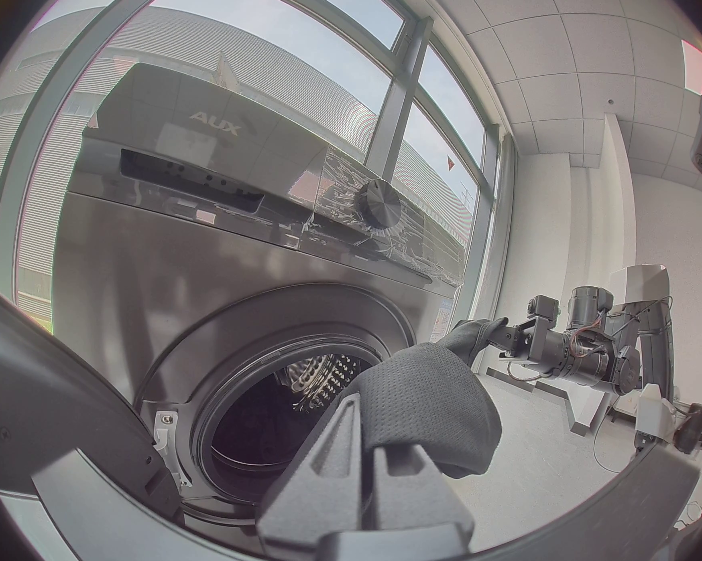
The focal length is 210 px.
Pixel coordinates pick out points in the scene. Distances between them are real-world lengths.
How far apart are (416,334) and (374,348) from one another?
101 millimetres

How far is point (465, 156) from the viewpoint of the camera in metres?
1.510

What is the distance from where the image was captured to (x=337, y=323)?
0.845 ft

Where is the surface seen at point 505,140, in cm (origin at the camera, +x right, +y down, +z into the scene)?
(182.3, -171.7, 183.7)

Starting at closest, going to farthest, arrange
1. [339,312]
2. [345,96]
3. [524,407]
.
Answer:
[339,312] < [345,96] < [524,407]

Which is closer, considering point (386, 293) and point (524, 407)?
point (386, 293)

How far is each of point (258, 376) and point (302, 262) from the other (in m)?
0.129

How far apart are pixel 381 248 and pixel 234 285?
6.78 inches

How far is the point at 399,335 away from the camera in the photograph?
0.336 m

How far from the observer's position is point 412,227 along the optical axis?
0.974 ft

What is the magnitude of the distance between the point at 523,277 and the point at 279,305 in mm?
2448

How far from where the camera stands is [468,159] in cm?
154.5

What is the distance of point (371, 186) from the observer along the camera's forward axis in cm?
22.7

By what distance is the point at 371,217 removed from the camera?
230 millimetres

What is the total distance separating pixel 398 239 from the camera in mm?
273

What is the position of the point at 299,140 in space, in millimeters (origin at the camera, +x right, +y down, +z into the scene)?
(-51, -138, 180)

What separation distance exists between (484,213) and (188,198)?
7.714ft

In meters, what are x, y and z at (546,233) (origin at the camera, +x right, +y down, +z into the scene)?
(2.067, -0.519, 1.661)

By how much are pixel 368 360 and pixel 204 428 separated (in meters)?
0.230

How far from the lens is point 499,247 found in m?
1.857

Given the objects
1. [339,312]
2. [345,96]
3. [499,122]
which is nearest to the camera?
[339,312]

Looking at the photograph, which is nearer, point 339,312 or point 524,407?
point 339,312

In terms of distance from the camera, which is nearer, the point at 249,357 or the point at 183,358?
the point at 183,358
